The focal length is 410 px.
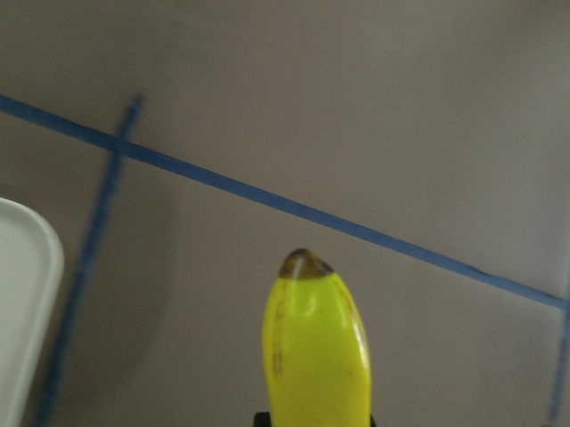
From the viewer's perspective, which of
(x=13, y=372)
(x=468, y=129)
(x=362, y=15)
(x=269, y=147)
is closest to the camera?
(x=13, y=372)

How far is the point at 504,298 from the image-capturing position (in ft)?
1.308

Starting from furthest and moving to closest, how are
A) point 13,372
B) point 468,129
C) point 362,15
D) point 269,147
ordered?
1. point 468,129
2. point 362,15
3. point 269,147
4. point 13,372

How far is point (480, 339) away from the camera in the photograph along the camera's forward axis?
0.387 m

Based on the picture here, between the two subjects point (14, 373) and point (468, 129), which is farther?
point (468, 129)

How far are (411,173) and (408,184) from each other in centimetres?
1.1

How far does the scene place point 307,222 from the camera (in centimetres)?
32.8

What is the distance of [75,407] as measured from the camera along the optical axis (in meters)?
0.268

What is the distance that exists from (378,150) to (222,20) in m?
0.161

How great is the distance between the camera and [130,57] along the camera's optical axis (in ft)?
0.934

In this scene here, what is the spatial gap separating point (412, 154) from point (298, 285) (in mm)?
271

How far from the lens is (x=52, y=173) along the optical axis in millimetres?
267

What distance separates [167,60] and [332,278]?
0.229 meters

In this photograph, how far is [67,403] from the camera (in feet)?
0.875

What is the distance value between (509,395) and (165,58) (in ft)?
1.403

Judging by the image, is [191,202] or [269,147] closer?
[191,202]

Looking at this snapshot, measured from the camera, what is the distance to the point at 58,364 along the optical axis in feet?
0.870

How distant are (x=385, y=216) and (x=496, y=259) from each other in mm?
131

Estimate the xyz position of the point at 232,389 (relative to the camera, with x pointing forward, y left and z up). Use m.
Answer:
(0.305, 0.039, -0.128)

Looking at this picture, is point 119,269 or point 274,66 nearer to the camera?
point 119,269

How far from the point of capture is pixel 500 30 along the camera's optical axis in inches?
15.96

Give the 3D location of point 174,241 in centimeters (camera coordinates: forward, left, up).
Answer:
(29.3, 7.9, -1.8)

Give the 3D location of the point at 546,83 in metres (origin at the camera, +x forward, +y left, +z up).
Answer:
(0.427, -0.270, 0.138)
